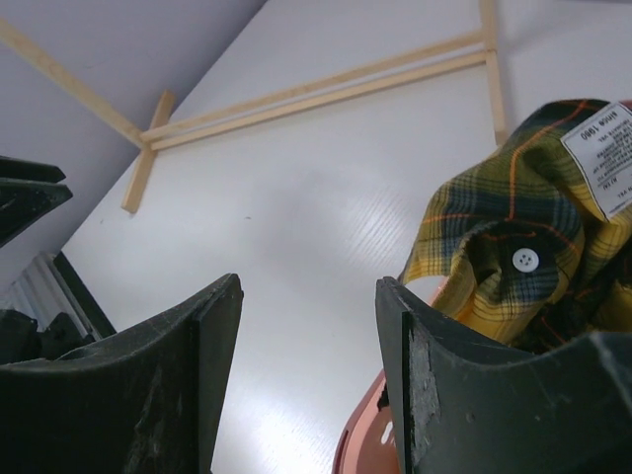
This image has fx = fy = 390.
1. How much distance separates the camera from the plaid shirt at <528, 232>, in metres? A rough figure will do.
0.20 metres
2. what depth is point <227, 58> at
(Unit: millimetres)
769 millimetres
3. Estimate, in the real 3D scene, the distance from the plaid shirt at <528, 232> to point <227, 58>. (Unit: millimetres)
729 millimetres
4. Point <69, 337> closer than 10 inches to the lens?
No
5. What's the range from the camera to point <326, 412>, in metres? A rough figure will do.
0.39 metres
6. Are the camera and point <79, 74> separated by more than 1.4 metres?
No
